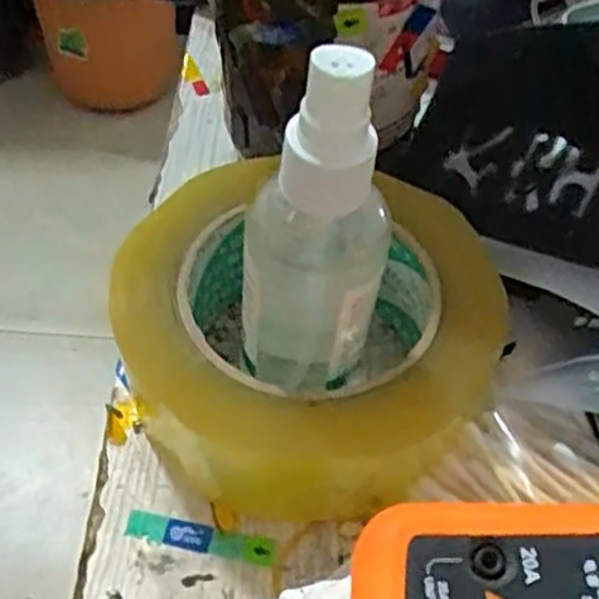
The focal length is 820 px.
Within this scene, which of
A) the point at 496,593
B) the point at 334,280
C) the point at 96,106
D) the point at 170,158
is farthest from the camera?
the point at 96,106

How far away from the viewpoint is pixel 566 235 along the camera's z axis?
264 mm

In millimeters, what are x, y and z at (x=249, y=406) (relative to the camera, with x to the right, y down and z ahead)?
(-14, 31, 233)

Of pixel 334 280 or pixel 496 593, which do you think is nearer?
pixel 496 593

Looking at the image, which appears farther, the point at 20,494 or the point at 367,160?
the point at 20,494

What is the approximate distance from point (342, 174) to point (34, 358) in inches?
40.20

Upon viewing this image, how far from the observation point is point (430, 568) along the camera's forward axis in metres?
0.181

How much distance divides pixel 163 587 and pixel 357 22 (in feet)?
0.619

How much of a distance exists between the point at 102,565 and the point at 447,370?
121 mm

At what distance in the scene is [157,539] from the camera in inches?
10.05

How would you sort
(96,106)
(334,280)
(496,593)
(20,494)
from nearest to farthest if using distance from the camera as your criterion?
(496,593) → (334,280) → (20,494) → (96,106)

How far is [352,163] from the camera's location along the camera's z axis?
7.53 inches

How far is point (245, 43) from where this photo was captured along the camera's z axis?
0.957 ft

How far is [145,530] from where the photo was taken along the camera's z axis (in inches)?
10.14

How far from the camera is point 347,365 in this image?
249mm

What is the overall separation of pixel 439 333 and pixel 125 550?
0.118 meters

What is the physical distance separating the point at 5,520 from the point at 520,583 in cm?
93.1

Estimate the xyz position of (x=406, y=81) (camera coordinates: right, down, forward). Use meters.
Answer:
(0.040, -0.080, 0.305)

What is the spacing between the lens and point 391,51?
0.933 ft

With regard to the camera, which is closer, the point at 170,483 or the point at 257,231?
the point at 257,231

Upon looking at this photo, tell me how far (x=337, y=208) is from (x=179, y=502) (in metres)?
0.119

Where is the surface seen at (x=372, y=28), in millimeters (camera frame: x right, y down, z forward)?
(24, -89, 272)

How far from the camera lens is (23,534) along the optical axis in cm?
98.3
